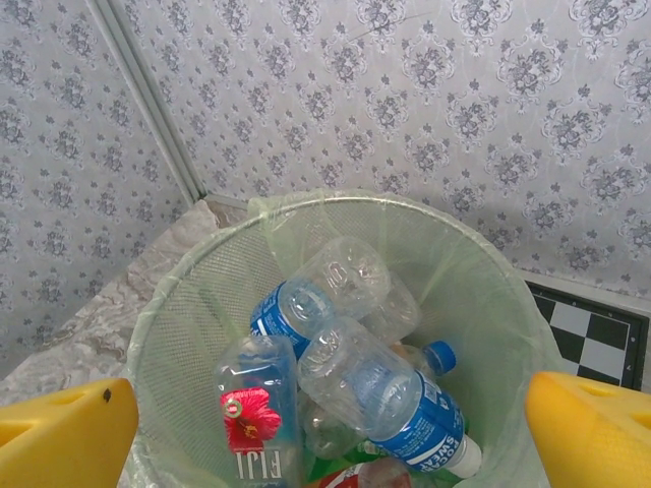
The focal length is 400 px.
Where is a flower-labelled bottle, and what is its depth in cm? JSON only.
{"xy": [256, 368], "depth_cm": 27.8}
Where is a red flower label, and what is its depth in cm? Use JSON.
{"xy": [251, 422], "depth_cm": 27.7}
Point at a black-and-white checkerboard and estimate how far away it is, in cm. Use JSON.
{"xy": [600, 338], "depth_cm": 46.8}
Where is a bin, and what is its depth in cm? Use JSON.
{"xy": [478, 305], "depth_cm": 29.9}
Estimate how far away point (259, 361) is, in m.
0.28
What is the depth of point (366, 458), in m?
0.32
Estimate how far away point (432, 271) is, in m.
0.34
